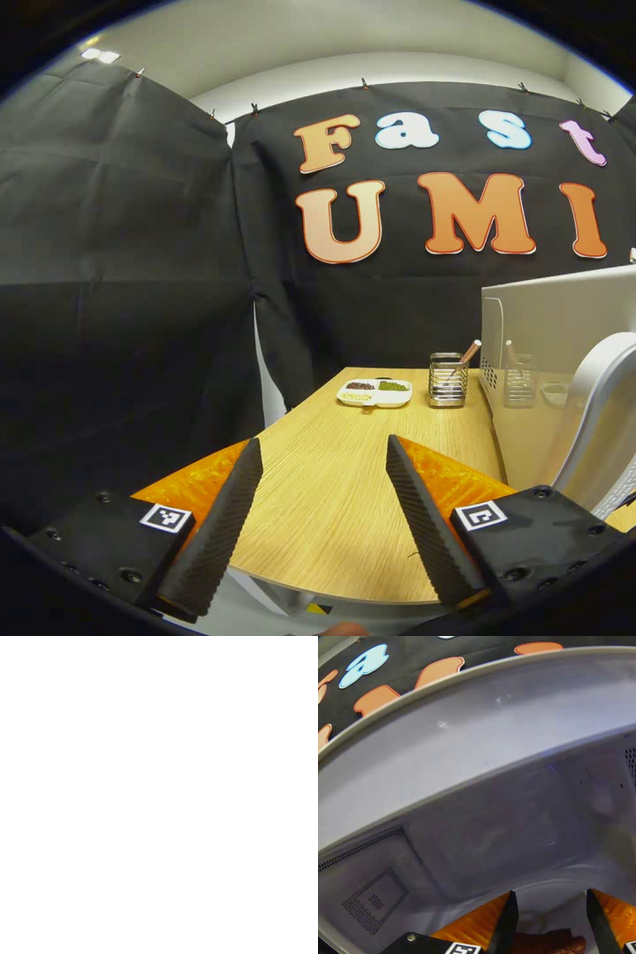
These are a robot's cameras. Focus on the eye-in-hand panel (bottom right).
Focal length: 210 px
1. Give me the depth of the surface at x=443, y=664.
about 48.6 cm
2. How far away does the surface at x=385, y=874 sit from the point where this was shot?
about 24.7 cm
3. What's the spatial distance between the surface at x=443, y=664 and the surface at x=416, y=846?
about 54.4 cm
4. So how far away from us is the surface at x=473, y=848 in this picture?
about 28.4 cm
5. Please estimate how far the surface at x=439, y=916 lies from the surface at x=534, y=867.
about 17.8 cm
6. The surface at x=534, y=867 — depth?
about 27.6 cm
7. Find the distance between the surface at x=473, y=848 and the surface at x=410, y=866.
about 10.6 cm
8. From where this photo was taken, how far away is the surface at x=416, y=846?
about 28.9 cm
